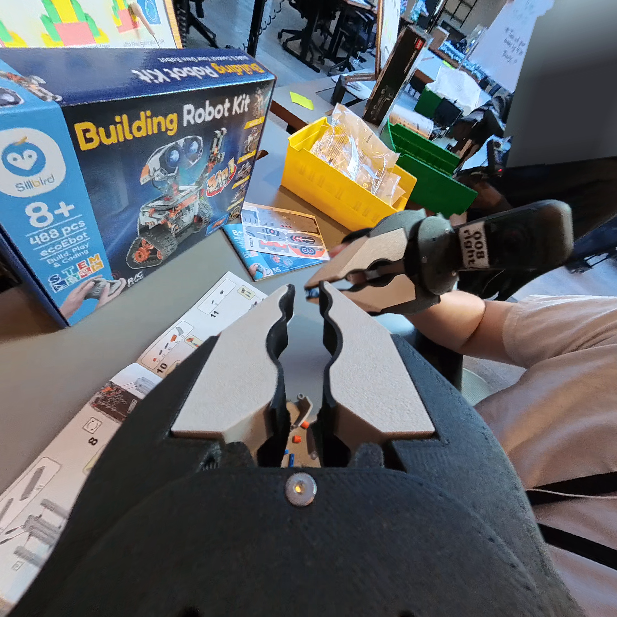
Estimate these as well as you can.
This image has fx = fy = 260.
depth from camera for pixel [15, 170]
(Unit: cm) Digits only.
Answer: 16.2
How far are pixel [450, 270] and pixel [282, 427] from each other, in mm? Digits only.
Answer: 260
